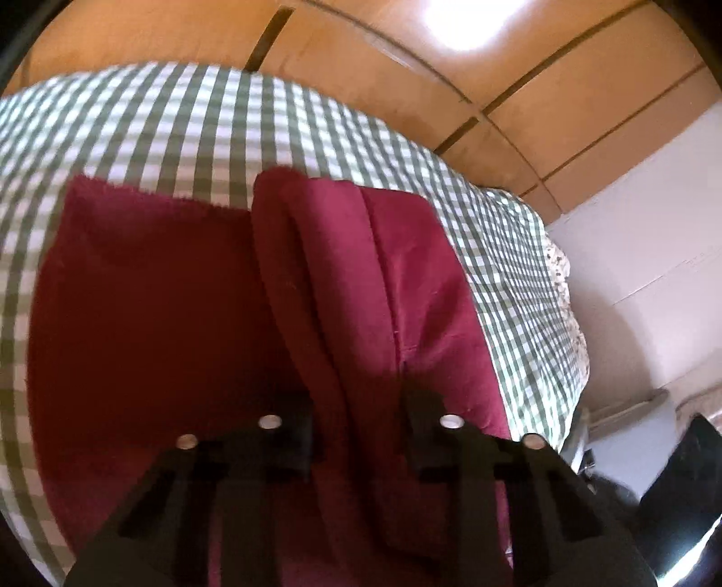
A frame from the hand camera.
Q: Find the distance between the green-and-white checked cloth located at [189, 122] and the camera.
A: approx. 19 cm
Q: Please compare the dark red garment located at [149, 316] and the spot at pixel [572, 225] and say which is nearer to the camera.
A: the dark red garment located at [149, 316]
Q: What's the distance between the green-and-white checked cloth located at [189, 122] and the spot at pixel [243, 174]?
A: approx. 9 cm
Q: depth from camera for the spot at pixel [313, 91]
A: approx. 32 cm
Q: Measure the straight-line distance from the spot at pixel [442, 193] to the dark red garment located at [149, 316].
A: approx. 43 cm
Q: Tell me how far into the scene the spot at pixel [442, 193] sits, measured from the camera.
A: approx. 42 cm
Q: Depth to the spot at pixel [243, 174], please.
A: approx. 21 cm
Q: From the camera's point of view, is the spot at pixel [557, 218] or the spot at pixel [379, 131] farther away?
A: the spot at pixel [557, 218]
